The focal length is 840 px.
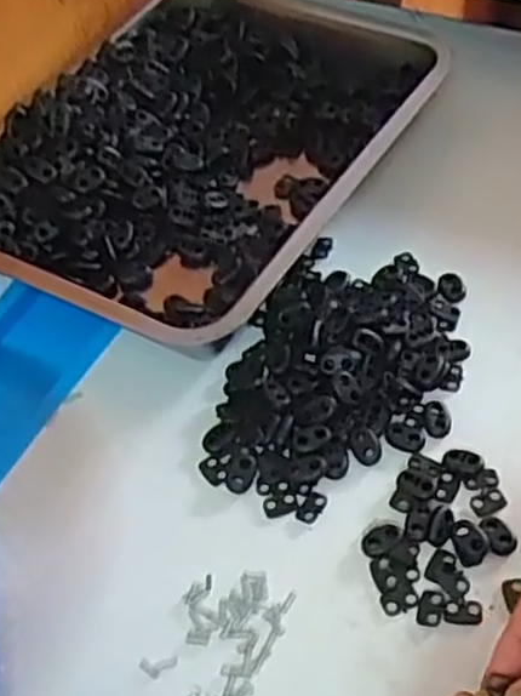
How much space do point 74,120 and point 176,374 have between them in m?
0.192

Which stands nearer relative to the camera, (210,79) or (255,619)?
(255,619)

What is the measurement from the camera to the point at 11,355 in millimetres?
556

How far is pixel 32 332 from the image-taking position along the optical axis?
0.562m

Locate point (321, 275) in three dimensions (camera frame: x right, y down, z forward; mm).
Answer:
(39, -43, 540)

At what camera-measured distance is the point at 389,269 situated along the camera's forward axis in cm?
52.9

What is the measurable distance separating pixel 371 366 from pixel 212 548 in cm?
13.2

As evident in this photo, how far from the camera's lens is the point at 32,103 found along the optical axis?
593 mm

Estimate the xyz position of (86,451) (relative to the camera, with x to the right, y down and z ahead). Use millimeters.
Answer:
(-97, 59, 477)

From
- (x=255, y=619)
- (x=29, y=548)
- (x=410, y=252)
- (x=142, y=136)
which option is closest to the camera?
(x=255, y=619)

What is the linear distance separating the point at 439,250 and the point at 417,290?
4.2cm

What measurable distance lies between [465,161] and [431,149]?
23 mm

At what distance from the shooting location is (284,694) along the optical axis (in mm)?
369

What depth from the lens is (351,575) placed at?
40.3 centimetres

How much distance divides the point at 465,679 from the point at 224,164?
0.385 meters

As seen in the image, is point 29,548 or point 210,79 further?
point 210,79

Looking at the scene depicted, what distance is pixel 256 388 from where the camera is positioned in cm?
47.6

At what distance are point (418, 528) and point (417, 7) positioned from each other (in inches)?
18.10

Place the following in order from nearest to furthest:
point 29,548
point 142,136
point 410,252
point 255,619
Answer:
1. point 255,619
2. point 29,548
3. point 410,252
4. point 142,136

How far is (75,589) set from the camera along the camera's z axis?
42.2 cm

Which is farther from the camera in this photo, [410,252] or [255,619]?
[410,252]

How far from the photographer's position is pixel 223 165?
1.983 feet

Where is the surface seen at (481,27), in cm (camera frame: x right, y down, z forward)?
(17.0, -24.0, 67.7)
